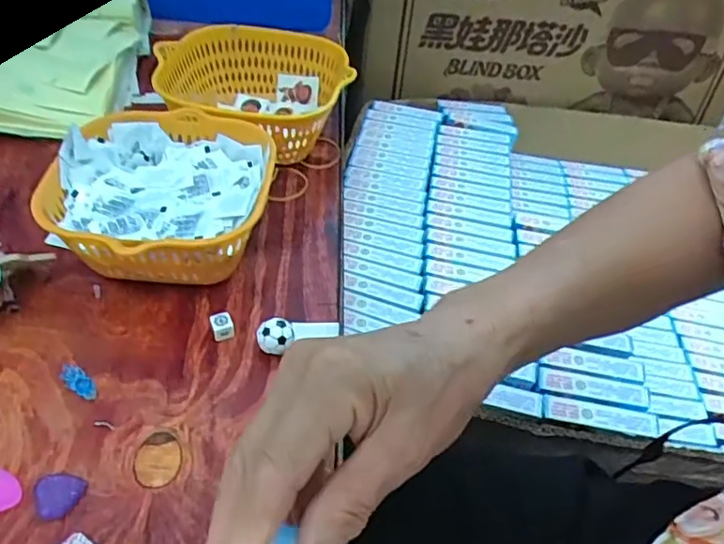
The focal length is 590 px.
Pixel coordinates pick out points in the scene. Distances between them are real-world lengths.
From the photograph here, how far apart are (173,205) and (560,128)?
60.4cm

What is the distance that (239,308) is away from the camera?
0.384 meters

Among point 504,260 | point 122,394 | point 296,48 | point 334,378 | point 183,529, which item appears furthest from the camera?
point 504,260

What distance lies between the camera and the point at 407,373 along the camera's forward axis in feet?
0.727

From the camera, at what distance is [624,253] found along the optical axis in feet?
0.966

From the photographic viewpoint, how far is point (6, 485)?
0.288 meters

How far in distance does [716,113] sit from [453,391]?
80.9cm

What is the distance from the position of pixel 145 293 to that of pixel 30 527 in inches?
5.93

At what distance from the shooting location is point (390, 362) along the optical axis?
0.223 metres

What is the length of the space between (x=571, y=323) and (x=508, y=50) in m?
0.573

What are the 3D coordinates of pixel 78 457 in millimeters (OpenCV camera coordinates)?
(-147, 96, 304)

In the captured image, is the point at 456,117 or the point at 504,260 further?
the point at 456,117

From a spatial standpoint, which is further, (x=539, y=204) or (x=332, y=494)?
(x=539, y=204)

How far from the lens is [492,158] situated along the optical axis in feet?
2.310

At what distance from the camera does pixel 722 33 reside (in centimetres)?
77.5

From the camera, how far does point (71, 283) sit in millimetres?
386

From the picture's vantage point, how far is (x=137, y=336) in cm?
36.0

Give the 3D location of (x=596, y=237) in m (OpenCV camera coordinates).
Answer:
(0.123, -0.018, 0.308)

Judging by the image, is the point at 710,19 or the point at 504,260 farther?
the point at 710,19

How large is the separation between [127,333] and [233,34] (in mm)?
305

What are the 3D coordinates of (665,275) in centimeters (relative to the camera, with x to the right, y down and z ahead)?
(15.9, 0.2, 30.8)

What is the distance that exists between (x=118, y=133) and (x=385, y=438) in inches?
12.44

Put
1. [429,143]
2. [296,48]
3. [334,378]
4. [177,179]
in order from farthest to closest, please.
[429,143] → [296,48] → [177,179] → [334,378]
